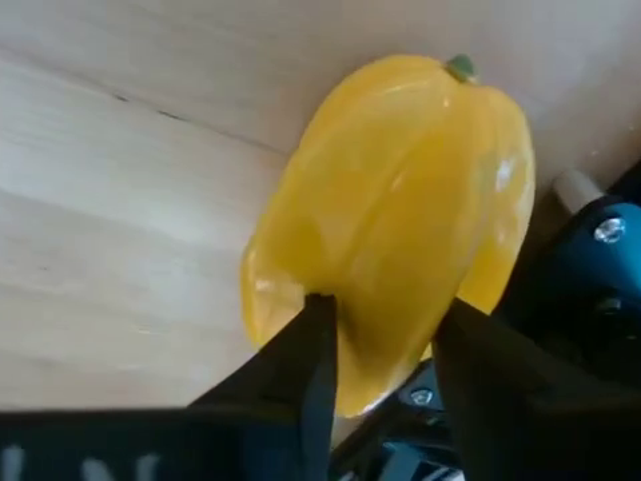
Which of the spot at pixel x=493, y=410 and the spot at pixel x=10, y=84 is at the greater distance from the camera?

The spot at pixel x=10, y=84

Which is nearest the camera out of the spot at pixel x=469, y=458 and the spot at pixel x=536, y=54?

The spot at pixel x=469, y=458

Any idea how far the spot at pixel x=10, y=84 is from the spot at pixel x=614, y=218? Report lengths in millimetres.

181 millimeters

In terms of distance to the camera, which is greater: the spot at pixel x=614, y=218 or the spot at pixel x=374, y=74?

The spot at pixel x=614, y=218

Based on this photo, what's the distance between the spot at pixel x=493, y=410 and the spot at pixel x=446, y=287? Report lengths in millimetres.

28 millimeters

